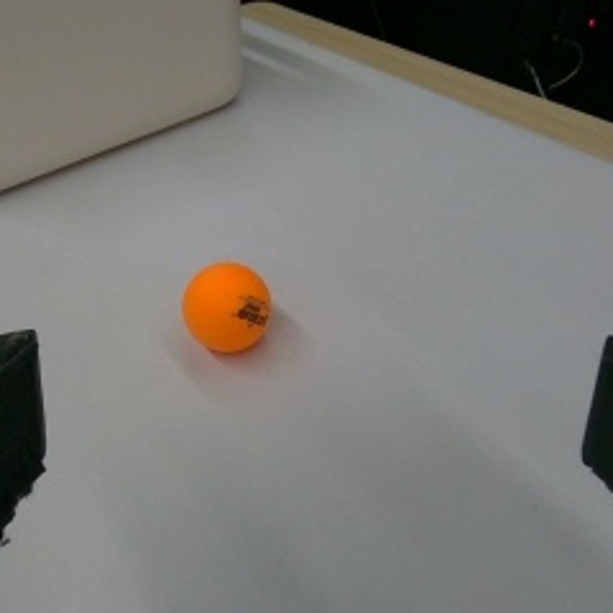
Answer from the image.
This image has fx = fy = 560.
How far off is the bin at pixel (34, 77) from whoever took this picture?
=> 13 in
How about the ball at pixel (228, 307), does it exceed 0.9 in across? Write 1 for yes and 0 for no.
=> 1
